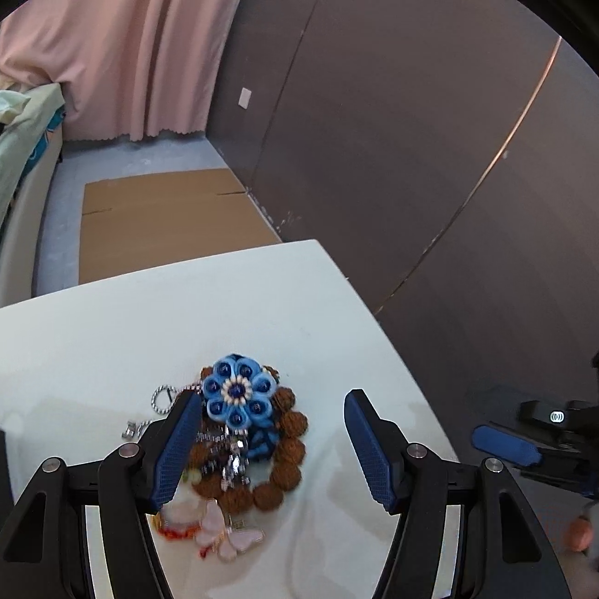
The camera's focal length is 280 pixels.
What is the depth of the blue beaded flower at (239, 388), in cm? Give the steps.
Real span ≈ 3.9 cm
Opposite edges: (239, 355), (239, 430)
Span in the image = 430 - 355 = 75 px
Depth = focal length · real span / span in the image = 280 · 3.9 / 75 = 14.6 cm
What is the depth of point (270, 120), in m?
0.850
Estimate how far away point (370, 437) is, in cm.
8.4
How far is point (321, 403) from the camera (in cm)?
19.5
